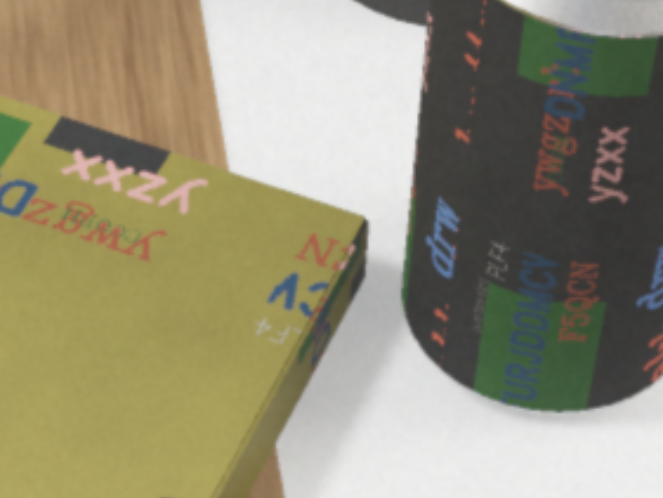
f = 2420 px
[request] Which has more distance from the camera: the surface at (241, 263) or the surface at (642, 105)?
A) the surface at (241, 263) B) the surface at (642, 105)
[reply] A
[request] The can at (579, 100) — depth?
A) 69 centimetres B) 46 centimetres
[reply] B
[request] the surface at (336, 477) or the surface at (510, 5) nearer to camera
A) the surface at (510, 5) B) the surface at (336, 477)
[reply] A
